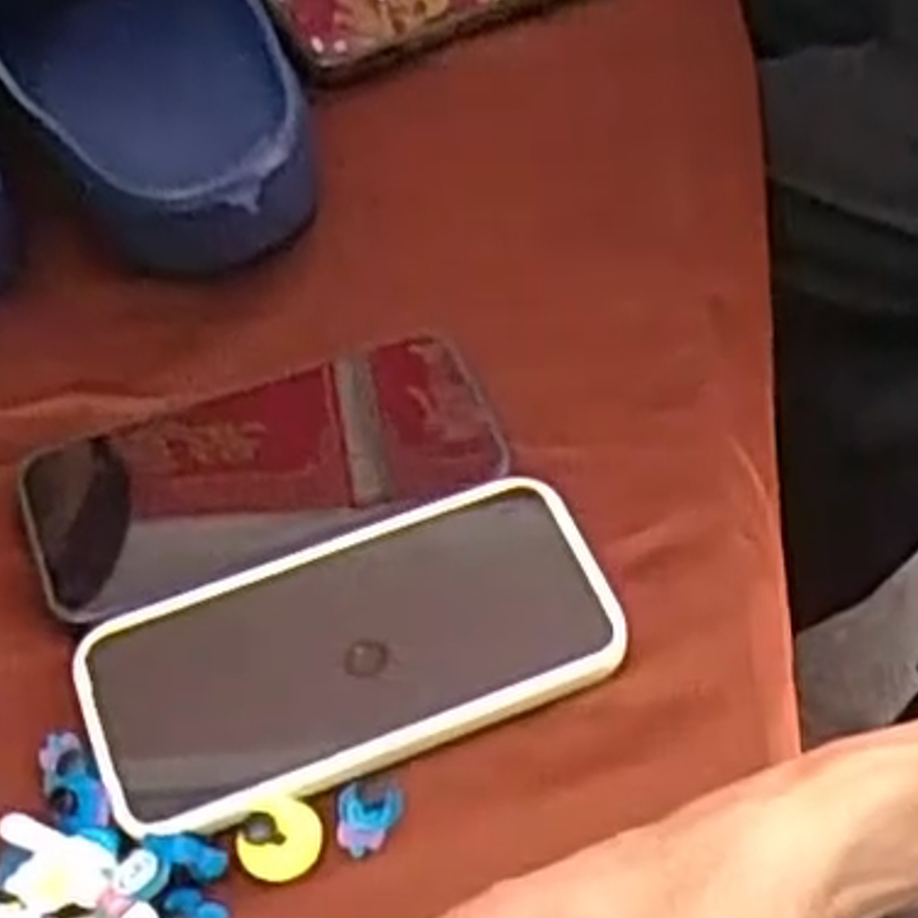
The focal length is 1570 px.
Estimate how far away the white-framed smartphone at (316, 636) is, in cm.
49.9
